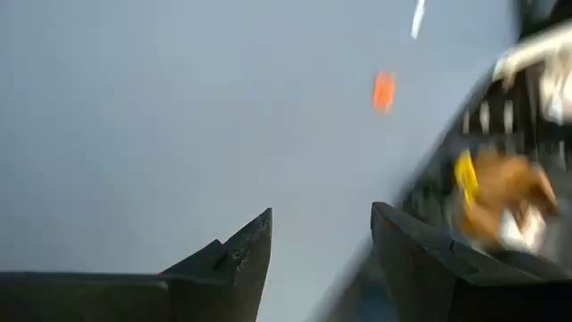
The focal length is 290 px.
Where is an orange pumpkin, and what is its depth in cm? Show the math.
Pixel: (383, 92)
Edges: (380, 112), (386, 72)
Apparent span = √((386 - 380)² + (112 - 72)²) = 40 px
Actual span ≈ 4.2 cm
Depth = focal length × actual span / apparent span = 290 × 4.2 / 40 = 30.4 cm
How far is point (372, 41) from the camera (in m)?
0.281
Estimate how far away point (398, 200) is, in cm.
34.0
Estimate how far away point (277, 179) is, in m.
0.228
